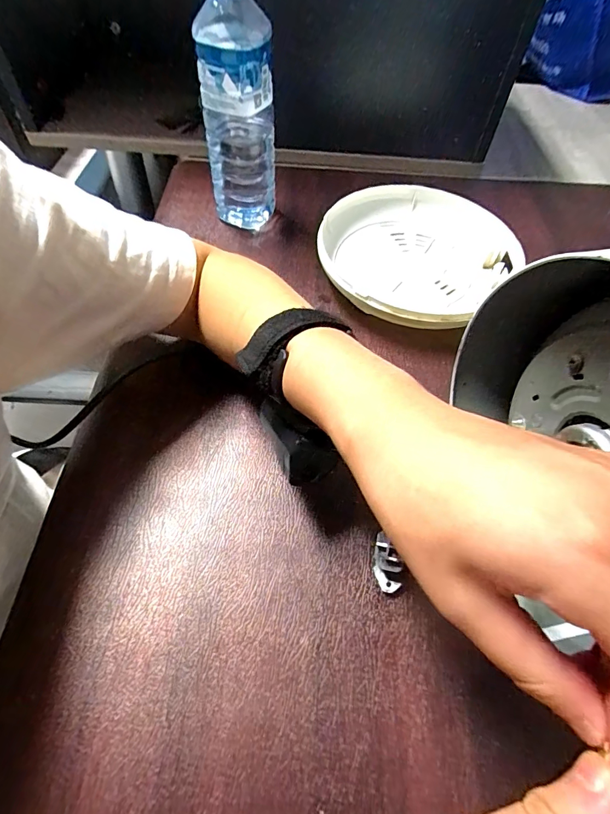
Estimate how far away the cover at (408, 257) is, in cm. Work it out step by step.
Opposite edges: (318, 257), (525, 257)
Physical span ≈ 21.1 cm
Span in pixels = 525 − 318 = 207 px
Focal length ≈ 420 px
Depth = focal length × physical span / span in pixels = 420 × 21.1 / 207 = 42.8 cm
